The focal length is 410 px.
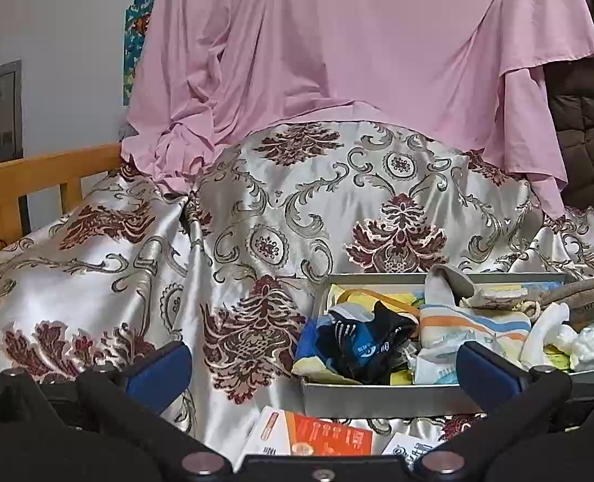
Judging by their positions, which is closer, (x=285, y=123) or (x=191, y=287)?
(x=191, y=287)

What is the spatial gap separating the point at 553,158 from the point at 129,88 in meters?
1.204

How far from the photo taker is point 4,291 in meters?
0.274

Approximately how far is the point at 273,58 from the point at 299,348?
93.3cm

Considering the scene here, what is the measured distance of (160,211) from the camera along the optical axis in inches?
20.91

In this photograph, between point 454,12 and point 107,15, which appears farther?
point 107,15

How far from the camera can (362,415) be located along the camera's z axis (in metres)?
0.303

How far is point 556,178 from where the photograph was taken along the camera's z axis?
0.715 meters

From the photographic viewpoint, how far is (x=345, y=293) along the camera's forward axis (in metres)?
0.507

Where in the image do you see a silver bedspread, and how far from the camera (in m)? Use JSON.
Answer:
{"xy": [265, 220], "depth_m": 0.608}

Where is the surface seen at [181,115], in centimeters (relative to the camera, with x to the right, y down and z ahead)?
(-32.3, -34.7, 107.0)

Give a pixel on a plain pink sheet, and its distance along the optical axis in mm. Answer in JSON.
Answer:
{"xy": [363, 34], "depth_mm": 1008}

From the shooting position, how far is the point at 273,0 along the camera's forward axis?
3.375ft

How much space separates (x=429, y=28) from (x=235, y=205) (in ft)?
2.600

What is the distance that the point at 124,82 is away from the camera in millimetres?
1172

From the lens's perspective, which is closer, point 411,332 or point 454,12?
point 411,332

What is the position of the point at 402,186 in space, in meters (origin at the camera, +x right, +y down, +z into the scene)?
(0.177, -0.092, 0.673)

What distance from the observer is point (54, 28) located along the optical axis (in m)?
1.139

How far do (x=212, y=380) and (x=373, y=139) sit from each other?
1.874 ft
